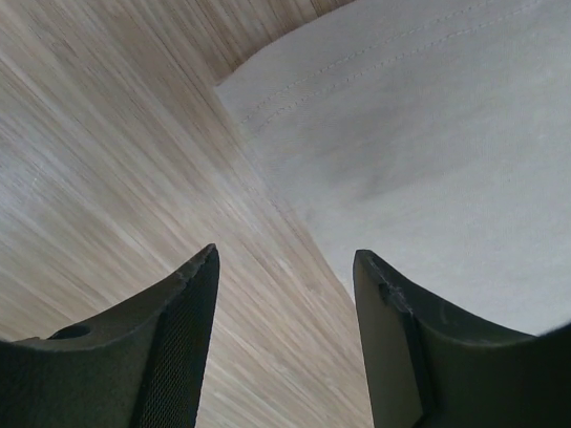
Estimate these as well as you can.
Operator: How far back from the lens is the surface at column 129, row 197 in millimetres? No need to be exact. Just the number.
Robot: 172
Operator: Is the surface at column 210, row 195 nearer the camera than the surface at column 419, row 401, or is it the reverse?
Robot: surface at column 419, row 401
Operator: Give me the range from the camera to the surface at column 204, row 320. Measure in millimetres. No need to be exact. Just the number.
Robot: 125
